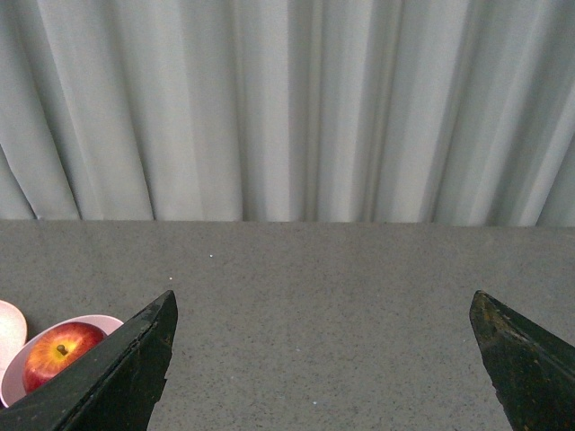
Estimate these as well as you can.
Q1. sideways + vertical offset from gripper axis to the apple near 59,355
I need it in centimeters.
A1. 22.9 cm to the left; 21.5 cm down.

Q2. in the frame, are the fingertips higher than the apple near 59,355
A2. Yes.

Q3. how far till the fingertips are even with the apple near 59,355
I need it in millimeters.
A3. 154 mm.

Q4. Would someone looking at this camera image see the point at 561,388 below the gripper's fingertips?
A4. Yes.

